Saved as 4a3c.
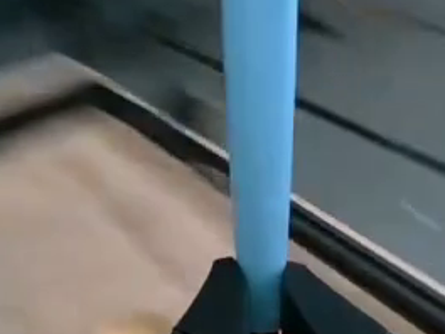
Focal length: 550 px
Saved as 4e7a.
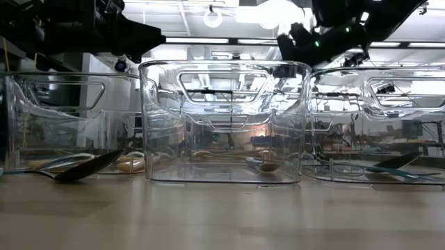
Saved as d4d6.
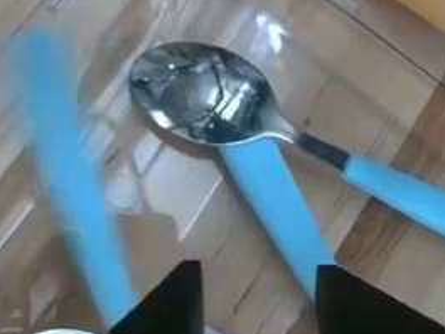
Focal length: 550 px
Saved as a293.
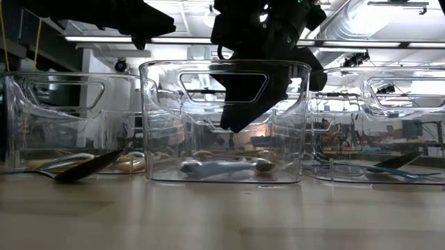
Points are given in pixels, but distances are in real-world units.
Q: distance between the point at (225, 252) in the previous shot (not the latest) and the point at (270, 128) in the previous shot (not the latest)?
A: It's about 0.04 meters.
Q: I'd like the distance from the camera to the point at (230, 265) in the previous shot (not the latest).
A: 0.16 meters.
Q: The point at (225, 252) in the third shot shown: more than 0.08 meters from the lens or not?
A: yes
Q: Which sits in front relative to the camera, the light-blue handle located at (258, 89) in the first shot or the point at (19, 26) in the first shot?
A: That would be the light-blue handle located at (258, 89) in the first shot.
